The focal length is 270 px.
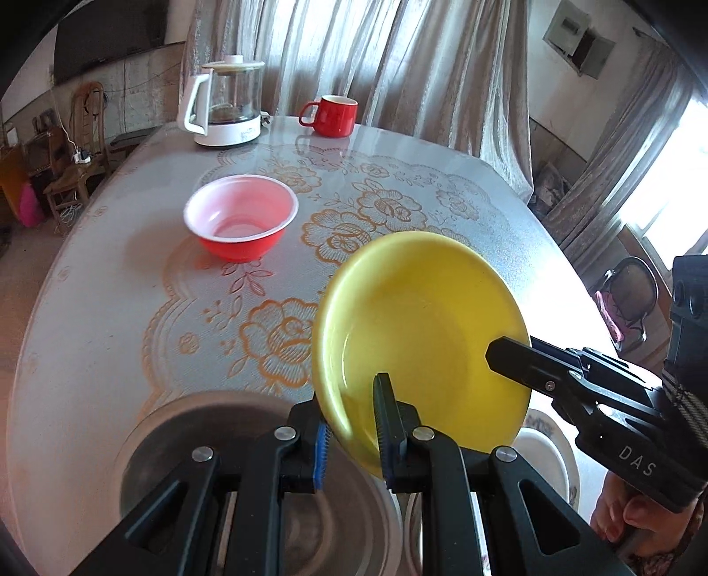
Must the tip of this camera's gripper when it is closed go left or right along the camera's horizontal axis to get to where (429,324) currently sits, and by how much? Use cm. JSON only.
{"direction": "right", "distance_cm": 4.2}

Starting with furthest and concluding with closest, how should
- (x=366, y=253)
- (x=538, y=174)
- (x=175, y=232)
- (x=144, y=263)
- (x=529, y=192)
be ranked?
(x=538, y=174)
(x=529, y=192)
(x=175, y=232)
(x=144, y=263)
(x=366, y=253)

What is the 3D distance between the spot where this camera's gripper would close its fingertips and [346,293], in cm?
4.6

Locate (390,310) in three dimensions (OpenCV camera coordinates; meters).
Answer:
(0.020, 0.001, 0.139)

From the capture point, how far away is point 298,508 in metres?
0.155

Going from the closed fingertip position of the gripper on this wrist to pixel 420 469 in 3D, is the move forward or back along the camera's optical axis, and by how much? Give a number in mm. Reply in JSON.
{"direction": "back", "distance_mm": 64}

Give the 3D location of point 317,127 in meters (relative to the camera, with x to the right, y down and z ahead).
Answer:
(-0.072, -0.390, 0.488)

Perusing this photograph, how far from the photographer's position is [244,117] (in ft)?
1.219

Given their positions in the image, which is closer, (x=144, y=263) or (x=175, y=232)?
(x=144, y=263)

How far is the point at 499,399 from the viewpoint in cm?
12.6

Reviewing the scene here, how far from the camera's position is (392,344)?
13.7cm

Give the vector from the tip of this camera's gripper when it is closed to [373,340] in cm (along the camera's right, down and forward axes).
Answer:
(1.1, -1.9, 0.4)

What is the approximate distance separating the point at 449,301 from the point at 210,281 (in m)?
0.219

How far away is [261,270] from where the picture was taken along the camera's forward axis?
26.5 cm

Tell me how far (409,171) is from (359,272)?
1.527 ft

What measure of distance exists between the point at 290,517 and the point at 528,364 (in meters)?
0.183

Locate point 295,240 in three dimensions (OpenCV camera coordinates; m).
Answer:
(-0.064, -0.079, 0.301)

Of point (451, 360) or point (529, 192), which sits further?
point (529, 192)

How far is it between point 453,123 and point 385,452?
1786 millimetres

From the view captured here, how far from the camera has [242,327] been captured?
8.92 inches

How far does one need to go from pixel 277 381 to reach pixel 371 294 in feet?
0.403

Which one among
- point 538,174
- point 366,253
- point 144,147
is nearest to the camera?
point 366,253

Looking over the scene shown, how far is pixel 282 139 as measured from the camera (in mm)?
452

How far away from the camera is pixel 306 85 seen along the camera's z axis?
46.32 inches

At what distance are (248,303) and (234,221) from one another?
0.115 m

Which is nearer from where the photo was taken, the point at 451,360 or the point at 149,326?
the point at 451,360

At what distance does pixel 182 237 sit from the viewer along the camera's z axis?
0.265 meters
